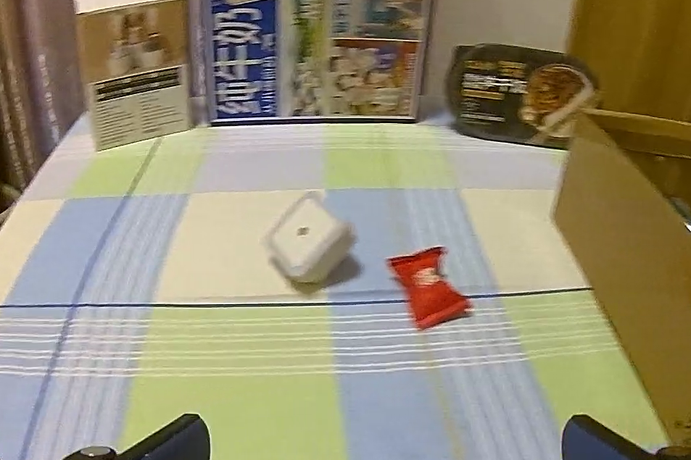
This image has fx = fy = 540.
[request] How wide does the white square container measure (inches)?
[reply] 2.5 inches
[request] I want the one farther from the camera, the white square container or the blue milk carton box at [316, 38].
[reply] the blue milk carton box
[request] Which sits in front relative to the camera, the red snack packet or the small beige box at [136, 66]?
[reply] the red snack packet
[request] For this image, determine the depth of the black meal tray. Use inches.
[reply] 26.2 inches
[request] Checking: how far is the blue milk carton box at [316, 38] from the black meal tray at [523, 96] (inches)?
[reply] 10.9 inches
